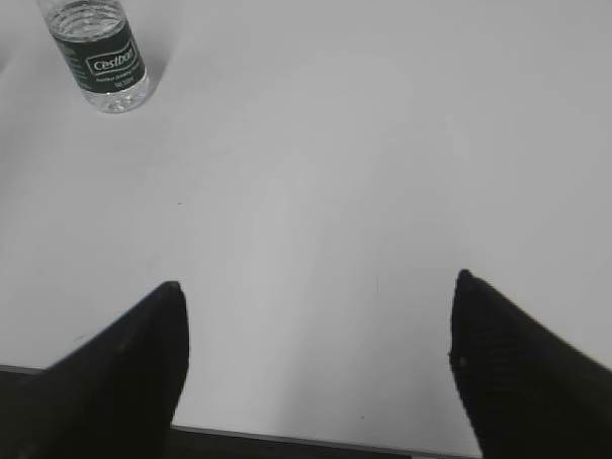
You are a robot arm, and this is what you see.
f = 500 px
TCP to the bottle at (102, 53) along tool axis (cm): 32.3
the bottle at (102, 53) lateral offset (cm; use signs: + is left): +16.9
Aim at the bottle at (102, 53) image vertical direction: up
